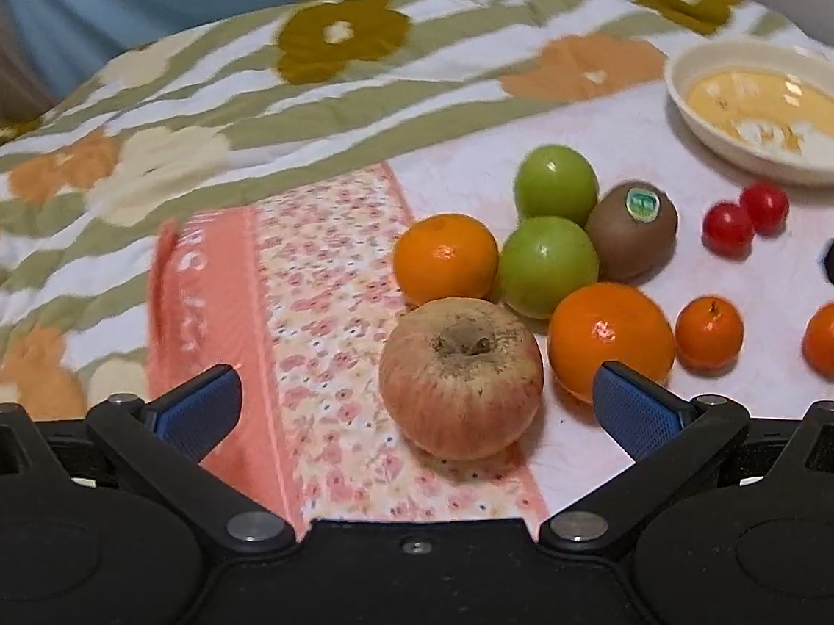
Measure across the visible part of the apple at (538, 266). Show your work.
Physical span ≈ 5.4 cm
Opposite edges: (502, 295), (584, 232)
Span in the image = √((584 - 502)² + (295 - 232)²) = 103 px
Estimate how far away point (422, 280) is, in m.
0.282
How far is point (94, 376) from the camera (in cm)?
55.5
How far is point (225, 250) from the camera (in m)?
0.373
